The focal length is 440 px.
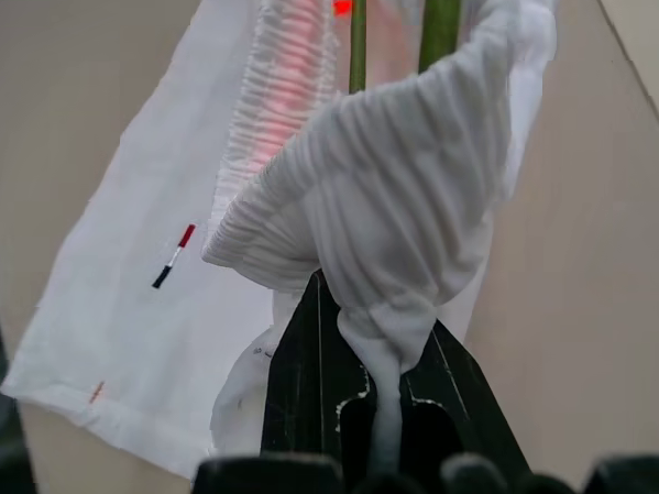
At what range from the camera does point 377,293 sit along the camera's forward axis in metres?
0.065

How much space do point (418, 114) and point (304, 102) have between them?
80 mm

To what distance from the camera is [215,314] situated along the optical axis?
21.9cm

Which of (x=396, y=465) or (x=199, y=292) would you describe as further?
(x=199, y=292)

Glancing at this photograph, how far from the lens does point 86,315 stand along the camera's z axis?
0.703 ft

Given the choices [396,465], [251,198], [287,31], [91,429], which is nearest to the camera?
[396,465]

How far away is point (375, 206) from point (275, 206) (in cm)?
2.3

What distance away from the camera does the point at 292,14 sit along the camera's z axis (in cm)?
13.3

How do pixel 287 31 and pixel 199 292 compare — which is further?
pixel 199 292

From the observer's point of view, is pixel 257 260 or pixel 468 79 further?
pixel 257 260

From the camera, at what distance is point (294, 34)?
135mm

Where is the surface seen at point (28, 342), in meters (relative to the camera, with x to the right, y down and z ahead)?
(-0.148, 0.047, 0.210)

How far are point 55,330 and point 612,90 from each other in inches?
13.93

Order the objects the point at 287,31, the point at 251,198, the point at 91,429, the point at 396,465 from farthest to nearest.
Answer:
the point at 91,429 → the point at 287,31 → the point at 251,198 → the point at 396,465

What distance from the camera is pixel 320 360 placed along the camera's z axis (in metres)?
0.061

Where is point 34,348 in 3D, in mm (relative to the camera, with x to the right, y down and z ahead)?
(-145, 50, 210)

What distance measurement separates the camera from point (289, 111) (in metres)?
0.136

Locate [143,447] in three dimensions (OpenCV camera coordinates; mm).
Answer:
(-90, 97, 207)

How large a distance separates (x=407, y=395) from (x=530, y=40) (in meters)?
0.073

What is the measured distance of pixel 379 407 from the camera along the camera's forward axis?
6.0 centimetres

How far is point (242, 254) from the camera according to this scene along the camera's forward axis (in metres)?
0.101

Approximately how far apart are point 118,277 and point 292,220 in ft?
0.565
